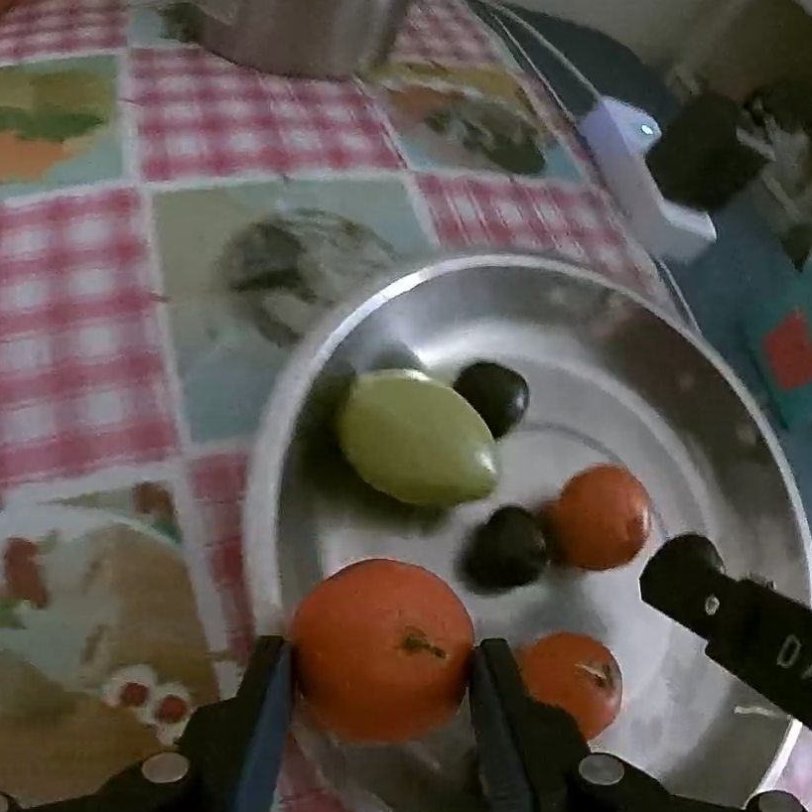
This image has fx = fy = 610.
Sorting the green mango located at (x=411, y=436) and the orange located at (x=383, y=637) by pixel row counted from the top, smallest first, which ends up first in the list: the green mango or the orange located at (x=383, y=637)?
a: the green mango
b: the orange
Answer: a: the green mango
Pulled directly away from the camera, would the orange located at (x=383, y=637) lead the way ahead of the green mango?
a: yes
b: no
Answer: b: no
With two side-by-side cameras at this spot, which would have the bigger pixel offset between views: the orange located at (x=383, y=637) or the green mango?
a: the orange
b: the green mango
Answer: a: the orange
